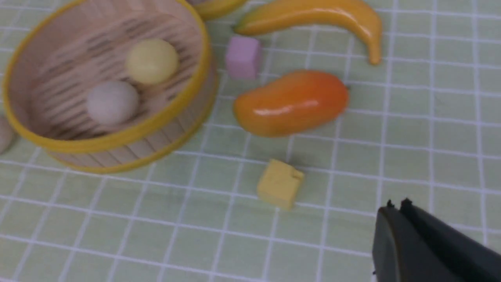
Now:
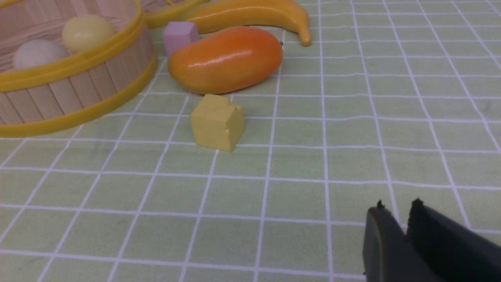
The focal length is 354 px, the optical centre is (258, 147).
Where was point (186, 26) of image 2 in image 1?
[250, 45]
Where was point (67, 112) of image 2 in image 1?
[142, 156]
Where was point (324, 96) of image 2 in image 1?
[384, 145]
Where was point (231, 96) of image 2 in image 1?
[291, 137]
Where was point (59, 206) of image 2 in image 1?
[148, 258]
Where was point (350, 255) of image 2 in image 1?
out of view
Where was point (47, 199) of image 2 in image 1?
[138, 249]
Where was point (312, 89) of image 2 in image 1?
[373, 134]
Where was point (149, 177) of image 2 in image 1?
[219, 234]
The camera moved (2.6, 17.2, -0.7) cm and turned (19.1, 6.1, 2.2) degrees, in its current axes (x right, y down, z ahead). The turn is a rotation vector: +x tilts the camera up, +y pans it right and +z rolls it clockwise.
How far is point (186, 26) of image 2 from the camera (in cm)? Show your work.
Same point in image 1: (250, 45)
Lens distortion: small
Without the rotation = (250, 45) rotated by (-19.1, -6.1, -2.2) degrees = (211, 167)
Disparity in y = 167 - 26 = 141 px
Pixels from centre = 167 - 147 = 20 px
Depth = (focal length × move down - pixels from centre × move ahead) / disparity = (354 × 17.2 - 20 × (-0.7)) / 141 = (6088.8 - (-14)) / 141 = 6102.8 / 141 = 43.3 cm
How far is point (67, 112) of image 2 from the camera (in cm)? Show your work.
Same point in image 1: (142, 156)
Lens distortion: small
Without the rotation = (142, 156) rotated by (-19.1, -6.1, -2.2) degrees = (91, 289)
Disparity in y = 289 - 112 = 177 px
Pixels from centre = 289 - 147 = 142 px
Depth = (focal length × move down - pixels from centre × move ahead) / disparity = (354 × 17.2 - 142 × (-0.7)) / 177 = (6088.8 - (-99.4)) / 177 = 6188.2 / 177 = 35.0 cm
